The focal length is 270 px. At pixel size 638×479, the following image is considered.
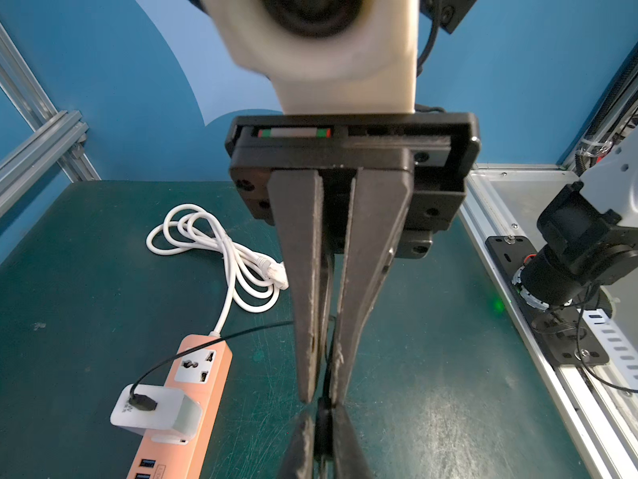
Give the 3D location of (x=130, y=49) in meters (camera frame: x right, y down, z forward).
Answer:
(-0.269, -0.253, 0.405)

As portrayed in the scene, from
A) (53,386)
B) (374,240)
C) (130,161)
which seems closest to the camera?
(374,240)

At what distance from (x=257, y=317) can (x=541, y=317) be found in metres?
0.36

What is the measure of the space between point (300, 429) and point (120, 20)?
520mm

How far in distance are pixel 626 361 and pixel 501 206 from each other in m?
0.26

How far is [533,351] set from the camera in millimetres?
314

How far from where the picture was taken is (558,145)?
0.56 metres

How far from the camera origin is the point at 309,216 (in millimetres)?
97

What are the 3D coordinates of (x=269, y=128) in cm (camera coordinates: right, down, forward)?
(-2.0, -4.1, 11.2)

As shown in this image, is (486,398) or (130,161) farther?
(130,161)

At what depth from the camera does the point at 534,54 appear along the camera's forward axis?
0.45 meters

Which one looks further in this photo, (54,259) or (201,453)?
(54,259)

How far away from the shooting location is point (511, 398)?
28.2 cm

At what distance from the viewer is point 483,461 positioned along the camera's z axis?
243mm

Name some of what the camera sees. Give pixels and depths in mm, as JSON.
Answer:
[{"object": "white charger", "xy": [172, 409], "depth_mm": 202}, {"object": "orange power strip", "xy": [213, 398], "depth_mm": 255}]

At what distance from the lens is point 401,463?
0.24 m

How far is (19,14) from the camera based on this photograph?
37.9cm

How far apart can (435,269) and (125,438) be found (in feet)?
1.34
